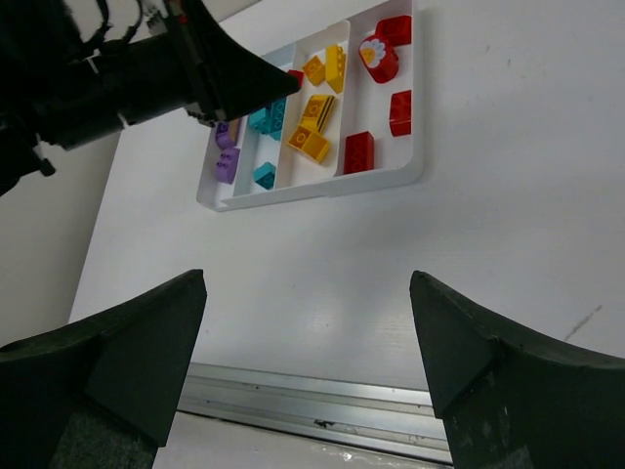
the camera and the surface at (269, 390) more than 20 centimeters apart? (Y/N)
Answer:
Y
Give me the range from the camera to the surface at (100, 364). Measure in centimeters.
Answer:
8.1
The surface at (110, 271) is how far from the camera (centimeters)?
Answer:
74.4
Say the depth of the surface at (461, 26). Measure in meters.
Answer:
0.497
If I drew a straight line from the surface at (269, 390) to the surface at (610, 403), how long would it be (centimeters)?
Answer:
49.2
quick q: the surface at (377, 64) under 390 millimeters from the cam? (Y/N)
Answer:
N
